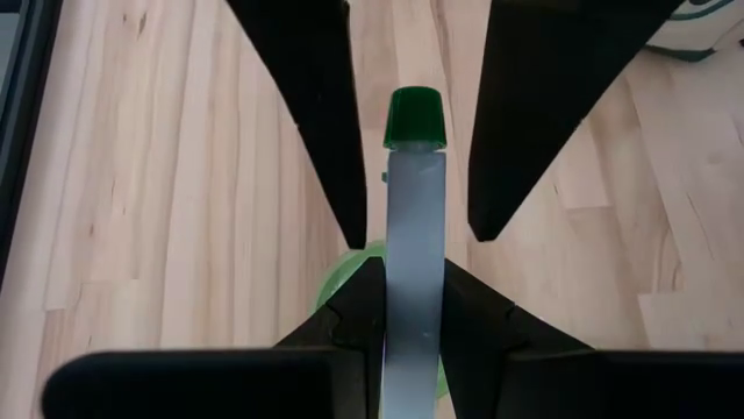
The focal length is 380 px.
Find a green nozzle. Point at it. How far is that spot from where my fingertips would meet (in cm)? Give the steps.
Where the fingertips would meet: pixel (410, 278), depth ≈ 11.0 cm
Green nozzle: pixel (414, 119), depth ≈ 8.8 cm
Ahead = object depth - fingertip depth = 8.8 - 11.0 = -2.2 cm
Right of the fingertips ≈ -0.1 cm
Down from the fingertips ≈ -4.1 cm
Distance = sqrt(ahead^2 + right^2 + down^2) = sqrt((-2.2)^2 + (-0.1)^2 + (-4.1)^2) = 4.7 cm
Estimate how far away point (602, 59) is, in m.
0.060
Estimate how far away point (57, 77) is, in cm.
36.2
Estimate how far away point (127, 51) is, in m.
0.371
